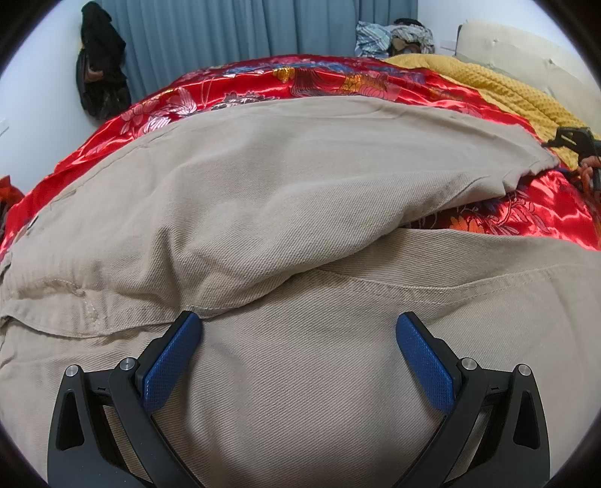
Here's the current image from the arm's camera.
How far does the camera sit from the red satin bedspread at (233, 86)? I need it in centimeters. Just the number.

28.5

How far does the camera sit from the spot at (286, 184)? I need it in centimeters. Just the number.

12.5

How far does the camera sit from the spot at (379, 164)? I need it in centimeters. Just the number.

13.1

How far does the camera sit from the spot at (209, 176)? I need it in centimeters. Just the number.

12.3

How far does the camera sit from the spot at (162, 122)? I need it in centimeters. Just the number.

23.8

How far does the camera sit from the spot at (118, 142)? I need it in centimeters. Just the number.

21.1

